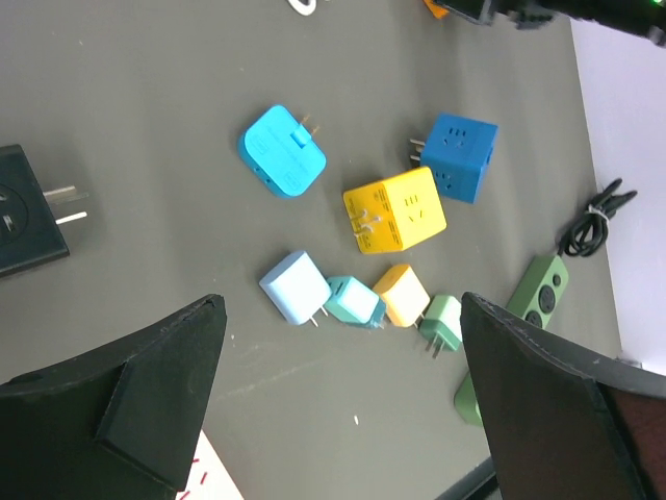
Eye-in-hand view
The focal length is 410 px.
Question: Considering only the black cube socket and the teal plug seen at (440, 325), is the black cube socket in the foreground or the background?
Answer: The foreground

Question: Suppose the black cube socket was accidentally set down in the teal plug's spot. To return it, should it go left or right in this view?
Answer: Left

Question: Would turning the camera left swing it toward or away from the teal plug?
Answer: Away from

Question: Dragging the black cube socket to the right in the image: toward the centre or away from the centre?
Answer: Toward the centre

